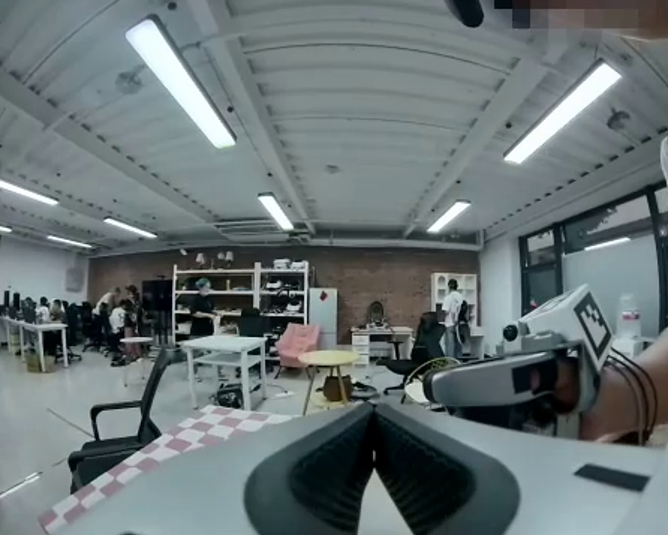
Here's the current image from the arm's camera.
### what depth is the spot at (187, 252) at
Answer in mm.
4953

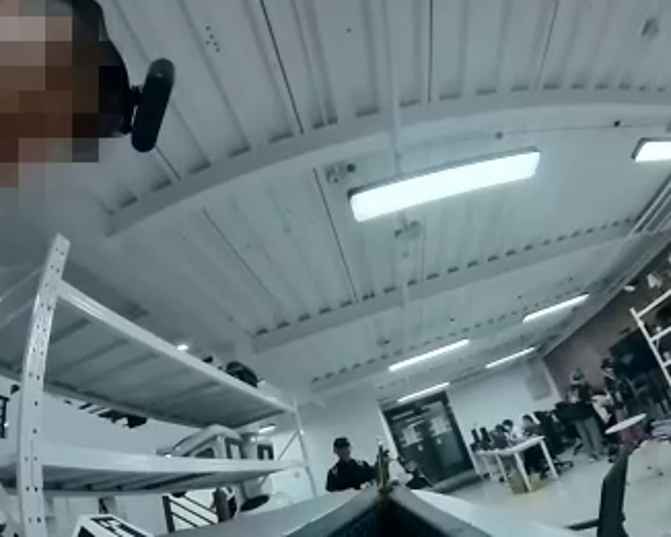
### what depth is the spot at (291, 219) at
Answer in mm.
2225

